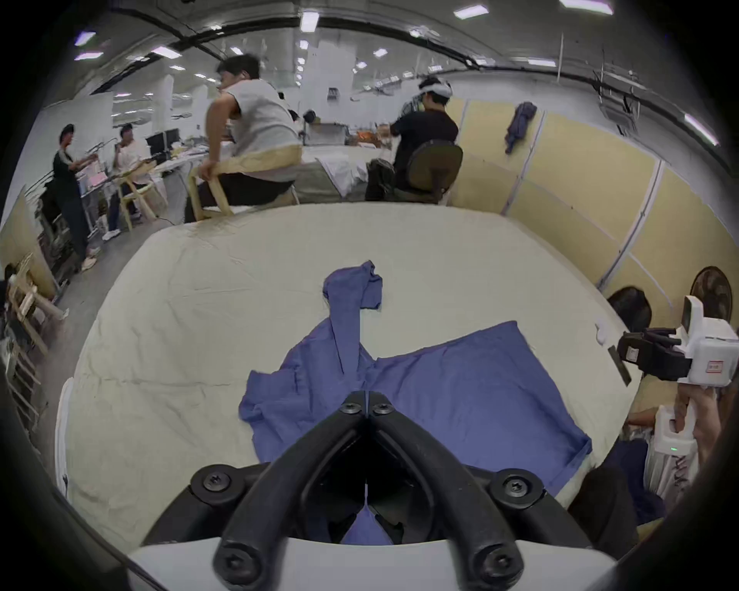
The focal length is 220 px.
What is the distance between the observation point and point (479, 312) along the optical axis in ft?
1.60

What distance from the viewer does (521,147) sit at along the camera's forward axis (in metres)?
1.21

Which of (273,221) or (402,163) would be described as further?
(402,163)

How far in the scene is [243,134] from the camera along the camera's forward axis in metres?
0.66

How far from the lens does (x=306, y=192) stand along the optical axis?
5.362 ft

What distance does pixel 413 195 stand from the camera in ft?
4.64

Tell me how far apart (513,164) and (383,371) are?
195.6cm

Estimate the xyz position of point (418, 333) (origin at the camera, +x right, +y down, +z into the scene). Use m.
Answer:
(0.099, 0.073, 0.428)

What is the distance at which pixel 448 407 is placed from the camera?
0.32 m

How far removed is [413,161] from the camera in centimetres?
116.8

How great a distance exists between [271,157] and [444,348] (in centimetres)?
92.1

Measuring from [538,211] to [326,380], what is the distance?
1.78 meters

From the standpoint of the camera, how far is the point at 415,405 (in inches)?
12.59

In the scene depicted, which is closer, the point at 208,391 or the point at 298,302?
the point at 208,391

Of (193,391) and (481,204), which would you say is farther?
(481,204)

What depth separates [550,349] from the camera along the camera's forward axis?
0.42 m

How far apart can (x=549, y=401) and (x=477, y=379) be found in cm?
18.9

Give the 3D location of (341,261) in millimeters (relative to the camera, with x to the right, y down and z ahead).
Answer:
(-75, -93, 564)

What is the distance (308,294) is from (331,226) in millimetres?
326

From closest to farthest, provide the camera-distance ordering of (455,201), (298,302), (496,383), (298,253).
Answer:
1. (496,383)
2. (298,302)
3. (298,253)
4. (455,201)

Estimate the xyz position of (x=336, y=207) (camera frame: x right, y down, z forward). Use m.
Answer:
(-0.135, -0.362, 0.829)

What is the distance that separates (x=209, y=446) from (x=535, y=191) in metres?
2.07

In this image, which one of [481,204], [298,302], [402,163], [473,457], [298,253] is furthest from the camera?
[481,204]
